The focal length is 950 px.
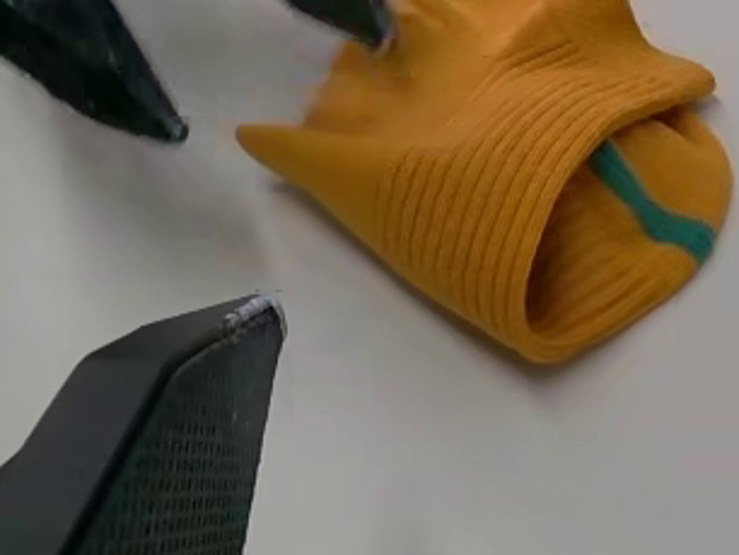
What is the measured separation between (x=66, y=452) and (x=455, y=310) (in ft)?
0.403

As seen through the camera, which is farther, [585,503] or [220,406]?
[585,503]

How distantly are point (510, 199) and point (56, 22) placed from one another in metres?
0.088

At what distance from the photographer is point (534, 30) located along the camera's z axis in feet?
0.759

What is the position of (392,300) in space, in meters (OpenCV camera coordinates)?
(0.005, 0.005, 0.197)

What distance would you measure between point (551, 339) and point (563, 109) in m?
0.051

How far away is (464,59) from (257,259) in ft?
0.239

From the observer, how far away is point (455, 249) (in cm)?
18.4

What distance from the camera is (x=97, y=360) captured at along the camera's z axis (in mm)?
82

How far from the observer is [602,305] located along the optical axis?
18.2 centimetres

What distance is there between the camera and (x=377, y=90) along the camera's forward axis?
0.770ft

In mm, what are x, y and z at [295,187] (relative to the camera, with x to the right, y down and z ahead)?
(-17, -21, 225)

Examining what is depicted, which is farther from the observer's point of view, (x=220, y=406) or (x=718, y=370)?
(x=718, y=370)

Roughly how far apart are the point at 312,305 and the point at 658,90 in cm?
9.1

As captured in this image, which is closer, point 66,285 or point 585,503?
point 585,503

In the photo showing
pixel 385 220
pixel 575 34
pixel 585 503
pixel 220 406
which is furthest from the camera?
pixel 575 34

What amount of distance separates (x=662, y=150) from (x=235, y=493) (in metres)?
0.143

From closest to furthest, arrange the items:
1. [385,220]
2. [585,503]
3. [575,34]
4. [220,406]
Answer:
1. [220,406]
2. [585,503]
3. [385,220]
4. [575,34]

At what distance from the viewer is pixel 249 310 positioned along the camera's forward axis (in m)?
0.098

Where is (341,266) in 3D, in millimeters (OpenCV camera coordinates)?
(-6, -2, 206)

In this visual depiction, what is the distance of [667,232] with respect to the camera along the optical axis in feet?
0.633

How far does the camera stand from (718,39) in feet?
0.777

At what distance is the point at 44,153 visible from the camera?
9.62 inches
